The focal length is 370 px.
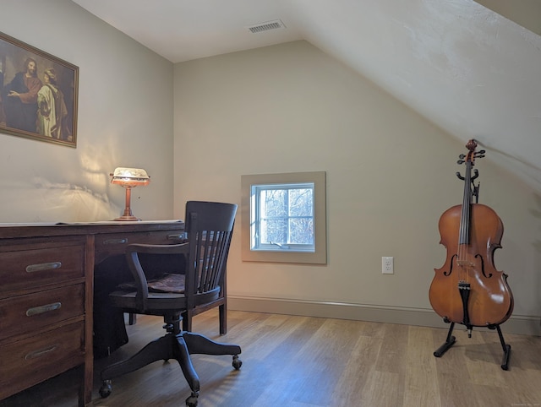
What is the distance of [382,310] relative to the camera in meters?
2.71

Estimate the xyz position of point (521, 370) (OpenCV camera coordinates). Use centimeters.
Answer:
(126, 84, 186)

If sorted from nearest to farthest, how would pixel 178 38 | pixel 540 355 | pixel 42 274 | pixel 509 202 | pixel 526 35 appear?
pixel 526 35
pixel 42 274
pixel 540 355
pixel 509 202
pixel 178 38

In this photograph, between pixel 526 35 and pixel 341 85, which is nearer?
pixel 526 35

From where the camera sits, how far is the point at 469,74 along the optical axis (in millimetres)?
1470

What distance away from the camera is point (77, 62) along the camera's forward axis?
247 centimetres

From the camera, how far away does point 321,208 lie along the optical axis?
2896 mm

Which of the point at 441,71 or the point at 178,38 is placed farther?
the point at 178,38

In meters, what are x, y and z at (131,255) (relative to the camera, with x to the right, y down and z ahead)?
(-0.60, 0.23, 1.61)

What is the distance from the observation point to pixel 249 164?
3133mm

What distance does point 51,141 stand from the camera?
7.39 feet

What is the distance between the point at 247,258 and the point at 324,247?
66cm

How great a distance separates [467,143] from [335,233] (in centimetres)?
110

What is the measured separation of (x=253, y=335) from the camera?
95.4 inches

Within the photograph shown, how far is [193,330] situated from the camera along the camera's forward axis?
2.57 meters

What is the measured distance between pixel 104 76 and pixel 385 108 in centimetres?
208

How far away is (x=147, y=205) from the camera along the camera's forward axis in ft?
9.96

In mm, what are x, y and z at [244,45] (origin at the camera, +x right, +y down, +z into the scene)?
(-216, -1327, 3096)

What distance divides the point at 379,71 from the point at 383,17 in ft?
2.54

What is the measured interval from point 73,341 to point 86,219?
3.90ft

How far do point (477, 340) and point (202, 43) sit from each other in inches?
116

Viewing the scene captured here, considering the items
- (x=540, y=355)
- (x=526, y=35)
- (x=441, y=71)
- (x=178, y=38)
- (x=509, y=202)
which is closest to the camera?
(x=526, y=35)

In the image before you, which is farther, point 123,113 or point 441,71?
point 123,113
